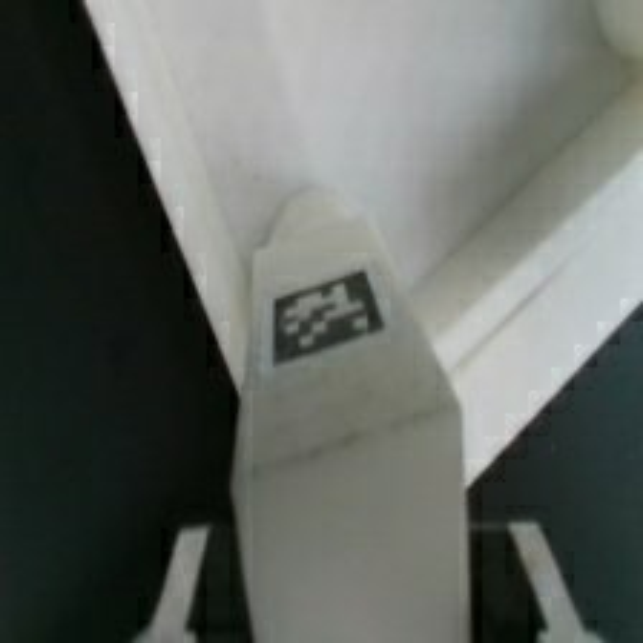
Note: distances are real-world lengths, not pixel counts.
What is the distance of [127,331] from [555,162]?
5.38 inches

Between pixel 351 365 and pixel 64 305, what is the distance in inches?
4.23

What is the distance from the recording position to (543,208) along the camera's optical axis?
0.434 ft

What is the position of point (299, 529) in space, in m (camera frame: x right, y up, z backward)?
(-0.003, -0.015, -0.057)

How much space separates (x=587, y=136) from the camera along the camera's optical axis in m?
0.140

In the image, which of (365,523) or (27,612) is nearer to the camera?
(365,523)

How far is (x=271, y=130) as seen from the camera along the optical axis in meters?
0.132

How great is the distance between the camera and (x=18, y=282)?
0.442 ft

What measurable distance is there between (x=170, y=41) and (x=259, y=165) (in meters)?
0.030

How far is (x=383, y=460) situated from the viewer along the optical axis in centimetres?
5.7

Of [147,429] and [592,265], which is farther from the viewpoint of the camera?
[147,429]

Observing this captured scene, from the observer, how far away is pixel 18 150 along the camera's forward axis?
12.8cm

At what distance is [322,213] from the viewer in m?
0.131

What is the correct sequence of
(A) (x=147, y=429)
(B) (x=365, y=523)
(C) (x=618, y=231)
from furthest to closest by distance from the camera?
(A) (x=147, y=429), (C) (x=618, y=231), (B) (x=365, y=523)

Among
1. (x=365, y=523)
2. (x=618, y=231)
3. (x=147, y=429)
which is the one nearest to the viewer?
(x=365, y=523)

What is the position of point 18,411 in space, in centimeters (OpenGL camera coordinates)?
(-9.6, -1.7, -14.2)

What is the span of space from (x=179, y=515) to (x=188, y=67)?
0.274 ft

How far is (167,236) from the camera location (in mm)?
138

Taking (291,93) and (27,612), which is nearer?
(291,93)

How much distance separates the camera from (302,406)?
6.5 cm

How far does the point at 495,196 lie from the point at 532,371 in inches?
1.34

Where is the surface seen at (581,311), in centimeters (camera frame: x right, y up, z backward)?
(7.3, 0.1, -13.0)

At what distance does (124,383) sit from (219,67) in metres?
0.064
